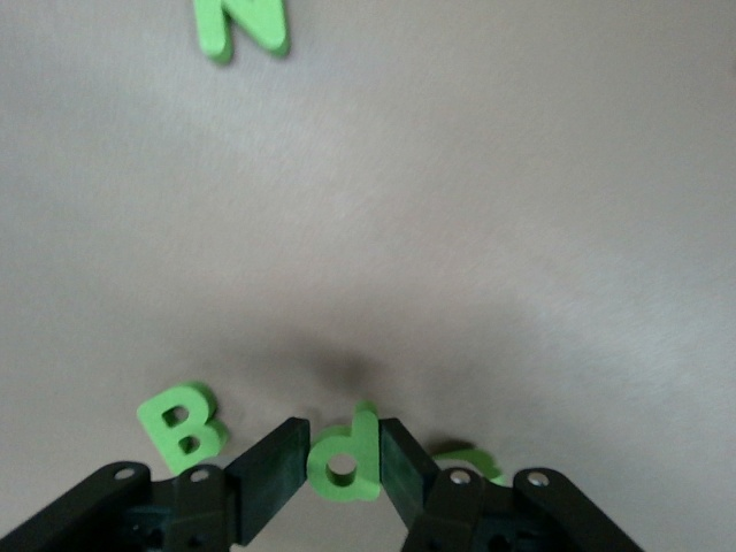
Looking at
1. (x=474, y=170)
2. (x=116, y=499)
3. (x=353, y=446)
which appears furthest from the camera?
(x=474, y=170)

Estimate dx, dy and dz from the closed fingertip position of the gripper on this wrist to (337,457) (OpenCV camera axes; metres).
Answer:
(-0.003, 0.008, 0.012)

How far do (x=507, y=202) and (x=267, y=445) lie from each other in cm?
11.9

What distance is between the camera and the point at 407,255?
0.167 metres

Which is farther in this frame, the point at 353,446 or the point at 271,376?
the point at 271,376

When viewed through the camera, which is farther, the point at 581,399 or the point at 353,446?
the point at 581,399

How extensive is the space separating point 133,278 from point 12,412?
0.069m

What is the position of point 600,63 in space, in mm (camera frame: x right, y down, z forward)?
(85, -80, 164)

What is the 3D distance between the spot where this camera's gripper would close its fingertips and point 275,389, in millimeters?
34

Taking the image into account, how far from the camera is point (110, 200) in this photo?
16.0 cm

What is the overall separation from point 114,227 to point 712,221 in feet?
0.741

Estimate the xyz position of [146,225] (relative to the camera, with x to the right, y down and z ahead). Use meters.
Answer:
(-0.082, -0.020, 0.162)

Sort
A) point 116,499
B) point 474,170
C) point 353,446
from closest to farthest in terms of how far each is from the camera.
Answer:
1. point 116,499
2. point 353,446
3. point 474,170

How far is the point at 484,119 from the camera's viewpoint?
0.164 metres

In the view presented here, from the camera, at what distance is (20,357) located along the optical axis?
164mm

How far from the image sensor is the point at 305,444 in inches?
5.96

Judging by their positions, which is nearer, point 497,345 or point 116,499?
point 116,499

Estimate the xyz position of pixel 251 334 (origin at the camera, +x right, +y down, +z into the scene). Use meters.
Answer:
(-0.045, 0.020, 0.167)

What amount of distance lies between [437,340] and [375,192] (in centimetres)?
6.1

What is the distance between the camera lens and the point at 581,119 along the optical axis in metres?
0.165

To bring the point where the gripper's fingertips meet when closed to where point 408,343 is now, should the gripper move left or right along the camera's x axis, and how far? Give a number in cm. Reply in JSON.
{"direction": "right", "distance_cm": 2.4}

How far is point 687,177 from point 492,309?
9.0 centimetres

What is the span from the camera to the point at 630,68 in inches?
6.46

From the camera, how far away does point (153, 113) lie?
0.158 m

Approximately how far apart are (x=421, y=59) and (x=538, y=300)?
0.328 ft

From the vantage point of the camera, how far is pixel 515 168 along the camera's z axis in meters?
0.166

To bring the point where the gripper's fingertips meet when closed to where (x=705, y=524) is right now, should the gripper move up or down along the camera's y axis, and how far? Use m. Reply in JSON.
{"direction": "down", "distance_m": 0.038}
